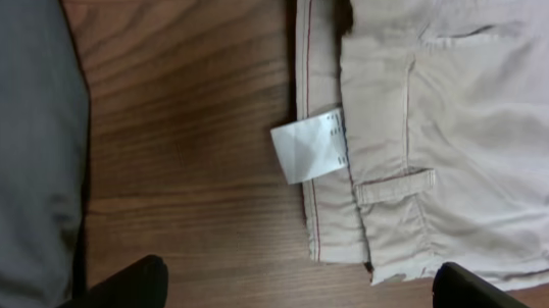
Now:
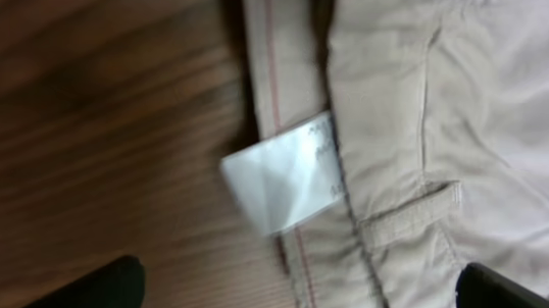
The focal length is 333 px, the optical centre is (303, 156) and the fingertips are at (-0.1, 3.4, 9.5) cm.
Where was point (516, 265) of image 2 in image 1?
[476, 239]
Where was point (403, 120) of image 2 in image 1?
[390, 119]
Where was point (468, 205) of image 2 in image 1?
[441, 188]
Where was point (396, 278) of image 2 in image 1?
[376, 227]
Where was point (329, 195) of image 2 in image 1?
[336, 162]
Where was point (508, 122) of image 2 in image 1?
[471, 130]
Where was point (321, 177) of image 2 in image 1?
[332, 150]
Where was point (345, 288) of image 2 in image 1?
[342, 230]
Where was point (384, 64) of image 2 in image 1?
[375, 81]
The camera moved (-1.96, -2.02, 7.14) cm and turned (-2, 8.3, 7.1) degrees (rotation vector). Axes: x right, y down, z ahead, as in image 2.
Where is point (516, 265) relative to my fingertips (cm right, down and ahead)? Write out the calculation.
Same point in image 1: (476, 239)
Lens distortion: small
With the camera's turn undone = (476, 239) rotated by (2, -8.3, -7.1) degrees = (425, 204)
Parallax in x = 425 − 516 = -91 px
Pixels from centre = 425 − 303 = 122 px
Depth = (focal length × move right − pixels from centre × move ahead) ÷ parallax = (333 × (-1.96) − 122 × 7.14) ÷ (-91) = (-652.68 − 871.08) ÷ (-91) = -1523.76 ÷ (-91) = 16.7 cm
Right of the camera ≈ 10.9 cm
Down from the camera ≈ 5.5 cm
From the fingertips = (right, down, depth) − fingertips = (10.9, 5.5, 16.7) − (-0.1, 3.4, 9.5) = (11.0, 2.1, 7.2) cm
Is that point where the fingertips would close? no
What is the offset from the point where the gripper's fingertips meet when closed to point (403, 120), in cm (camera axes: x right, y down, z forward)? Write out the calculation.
Same point in image 1: (390, 119)
Lens distortion: small
With the camera's turn undone = (390, 119) rotated by (2, -8.3, -7.1) degrees = (335, 101)
Parallax in x = 335 − 403 = -68 px
Pixels from centre = 335 − 303 = 32 px
Depth = (focal length × move right − pixels from centre × move ahead) ÷ parallax = (333 × (-1.96) − 32 × 7.14) ÷ (-68) = (-652.68 − 228.48) ÷ (-68) = -881.16 ÷ (-68) = 13.0 cm
Right of the camera = (x − centre x) × depth ÷ focal length = (403 − 303) × 13.0 ÷ 333 = 3.9 cm
Down from the camera = (y − centre y) × depth ÷ focal length = (120 − 156) × 13.0 ÷ 333 = -1.4 cm
From the fingertips = (right, down, depth) − fingertips = (3.9, -1.4, 13.0) − (-0.1, 3.4, 9.5) = (4.0, -4.8, 3.5) cm
Is that point where the fingertips would close? no
